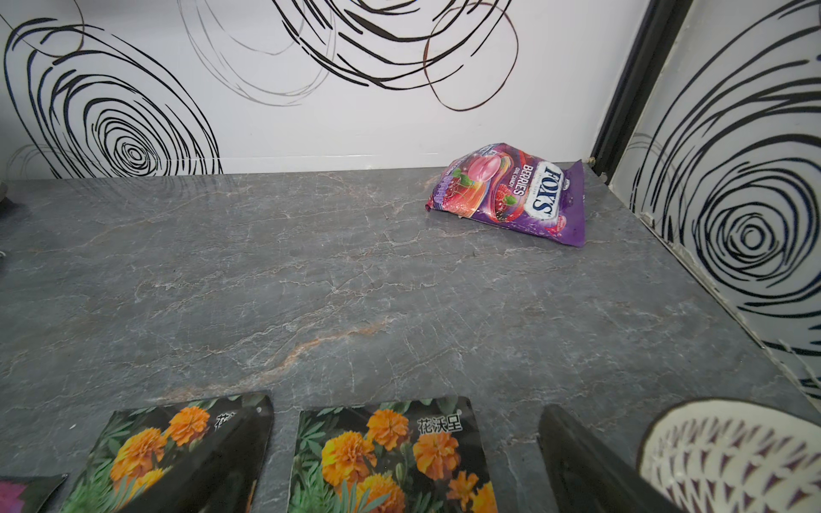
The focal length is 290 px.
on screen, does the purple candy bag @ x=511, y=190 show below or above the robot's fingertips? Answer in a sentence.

The purple candy bag @ x=511, y=190 appears above the robot's fingertips in the photo.

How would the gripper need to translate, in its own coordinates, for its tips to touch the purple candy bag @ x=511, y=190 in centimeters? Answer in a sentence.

The move is 12.0 centimeters to the right, 0.5 centimeters up and 25.6 centimeters forward.

